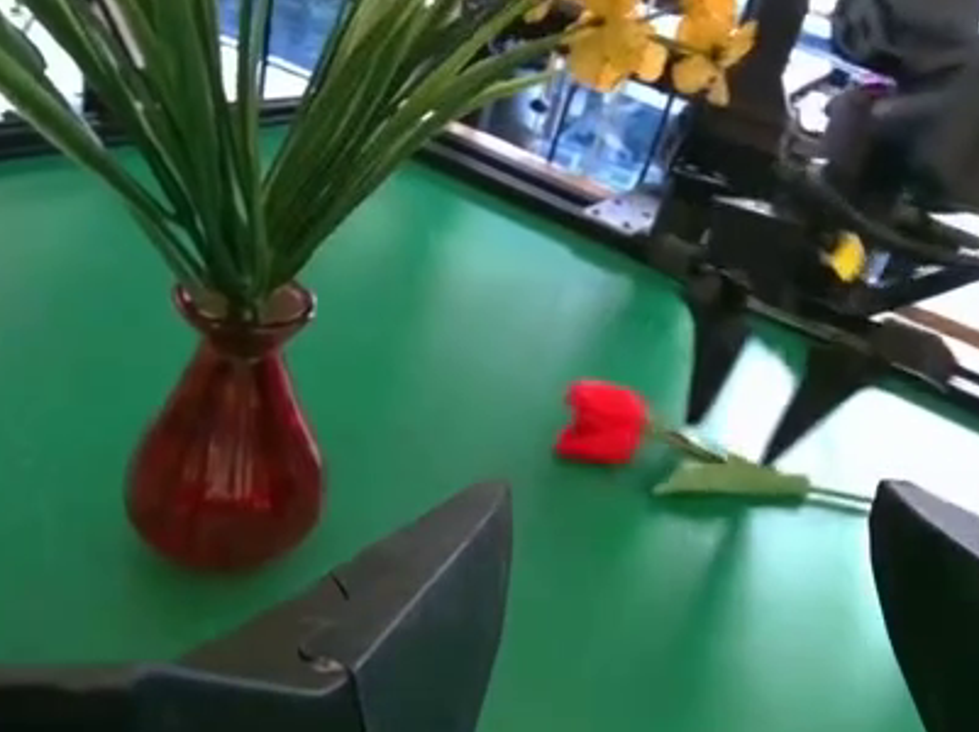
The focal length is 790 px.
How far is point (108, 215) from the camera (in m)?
0.483
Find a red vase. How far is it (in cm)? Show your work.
Location: (230, 447)
Opposite edges: (143, 437), (308, 426)
Span in the image = sqrt((308 - 143)^2 + (437 - 426)^2) = 165 px
Real span: about 5.5 cm
Depth = focal length * real span / span in the image = 790 * 5.5 / 165 = 26.3 cm
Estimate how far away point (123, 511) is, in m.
0.302
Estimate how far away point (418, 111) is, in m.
0.250
